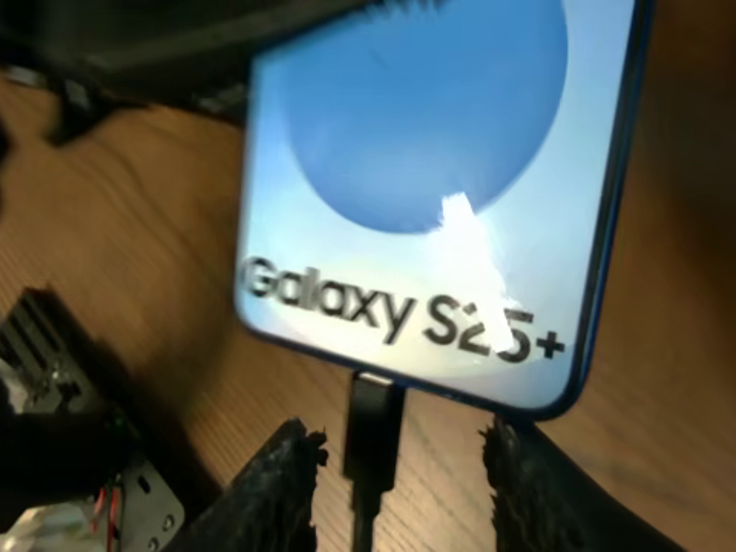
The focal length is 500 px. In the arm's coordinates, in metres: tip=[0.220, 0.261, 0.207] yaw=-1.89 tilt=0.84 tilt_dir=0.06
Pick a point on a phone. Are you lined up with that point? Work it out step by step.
Phone: pixel (440, 115)
Going straight down, the gripper lands at: (387, 456)
Offset right in the picture: about 0.020 m
Offset up in the picture: about 0.054 m
Picture right, in the arm's axes = (cos(yaw), sin(yaw)) = (cos(-1.89), sin(-1.89)) = (-0.314, -0.949)
Picture up, in the arm's axes = (-sin(yaw), cos(yaw)) = (0.949, -0.314)
Move = offset right * picture right + offset up * picture up = 0.020 * (-0.314, -0.949) + 0.054 * (0.949, -0.314) = (0.045, -0.036) m
New position = tip + move = (0.220, 0.261) + (0.045, -0.036) = (0.265, 0.225) m
Length of the move = sqrt(0.045^2 + (-0.036)^2) = 0.058 m
Lined up (within 0.02 m)? 0.058 >= 0.02, so no
